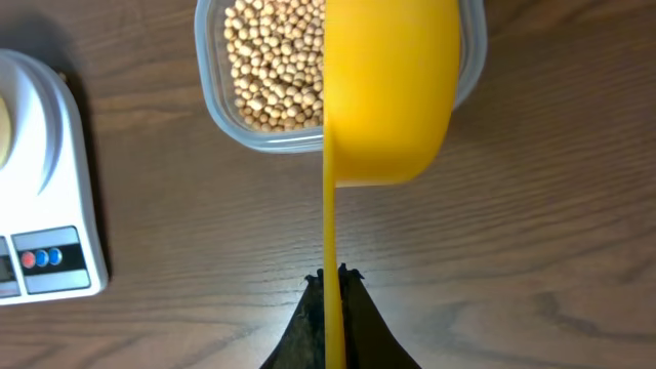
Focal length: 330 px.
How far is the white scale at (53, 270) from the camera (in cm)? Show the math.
Actual size ≈ 19.6 cm
Edge pixels: (53, 72), (53, 298)
Size in the image = 298 - 72 = 226 px
Depth = focal length × actual size / size in the image = 330 × 19.6 / 226 = 28.6 cm
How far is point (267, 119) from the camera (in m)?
0.21
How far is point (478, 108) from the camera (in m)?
0.24
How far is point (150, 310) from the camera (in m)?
0.29
